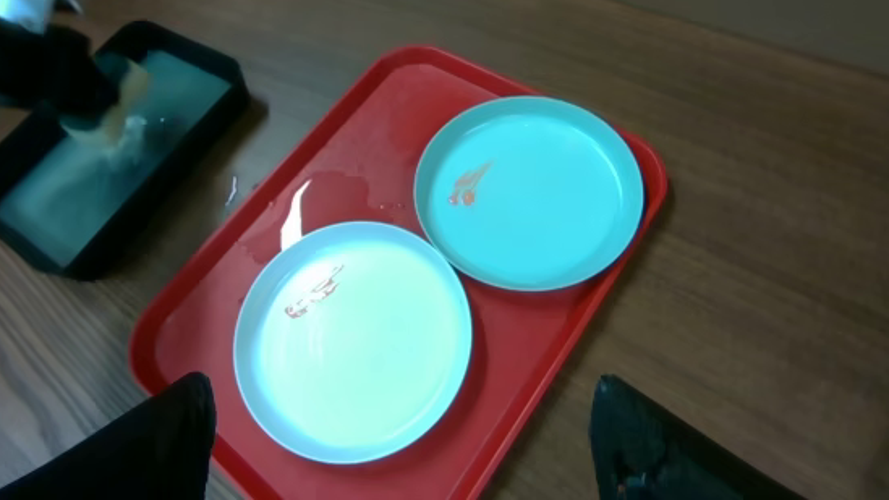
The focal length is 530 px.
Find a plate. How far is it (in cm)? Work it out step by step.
Position in the image: (353, 319)
Edge pixels: (352, 222), (352, 463)
Apparent size = 463 - 222 = 241 px
Real size ≈ 18.5 cm
Depth = focal length · real size / apparent size = 530 · 18.5 / 241 = 40.7 cm
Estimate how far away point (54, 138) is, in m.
0.565
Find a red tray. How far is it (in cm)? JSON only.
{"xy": [358, 154], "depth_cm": 49.9}
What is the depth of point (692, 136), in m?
0.454
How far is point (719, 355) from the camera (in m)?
0.369
